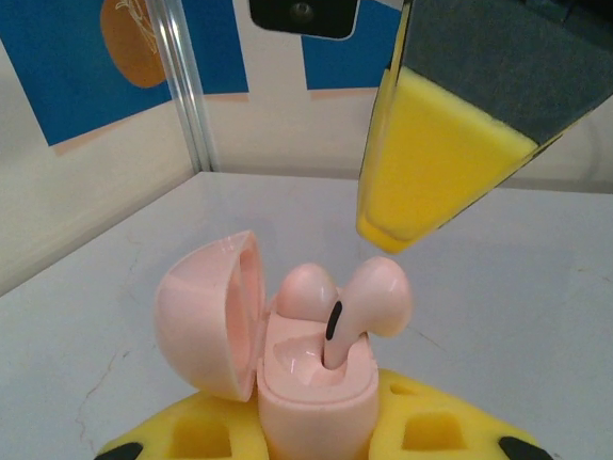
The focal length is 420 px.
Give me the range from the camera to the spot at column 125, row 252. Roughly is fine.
Around 544 millimetres
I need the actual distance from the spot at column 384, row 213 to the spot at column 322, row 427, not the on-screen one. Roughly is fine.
Around 60 millimetres
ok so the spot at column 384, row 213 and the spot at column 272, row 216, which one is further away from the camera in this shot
The spot at column 272, row 216
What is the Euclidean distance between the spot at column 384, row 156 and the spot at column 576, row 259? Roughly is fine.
Around 394 millimetres
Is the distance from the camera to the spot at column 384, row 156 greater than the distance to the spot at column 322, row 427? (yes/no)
Yes
